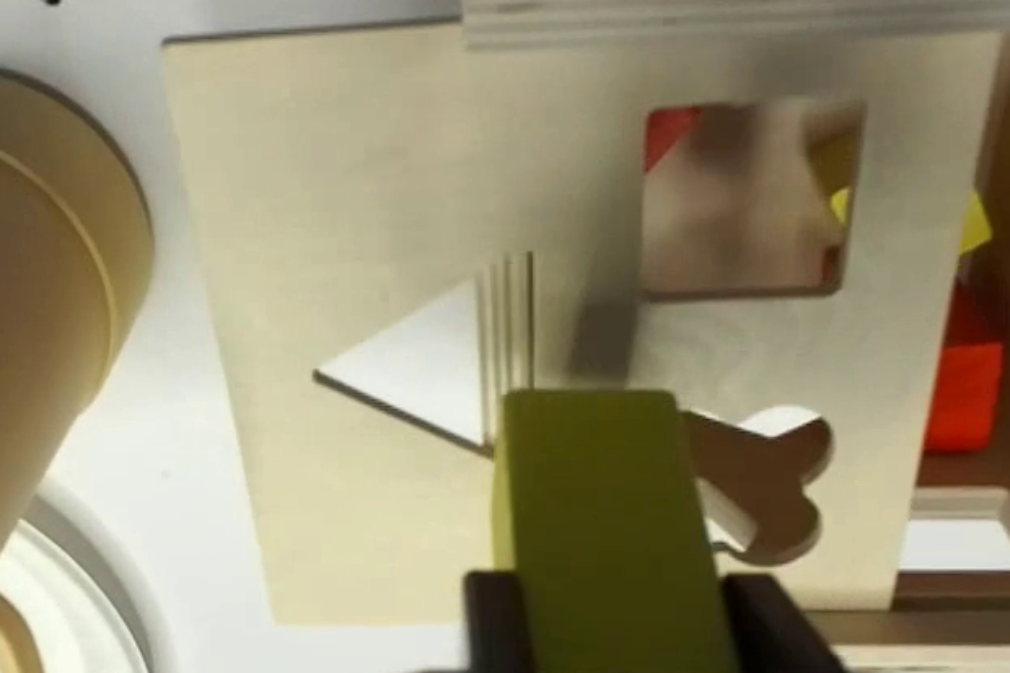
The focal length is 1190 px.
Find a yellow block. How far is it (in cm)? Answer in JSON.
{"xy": [595, 509], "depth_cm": 16.9}
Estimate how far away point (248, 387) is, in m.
0.23
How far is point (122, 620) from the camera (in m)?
0.46
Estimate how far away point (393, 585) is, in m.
0.26
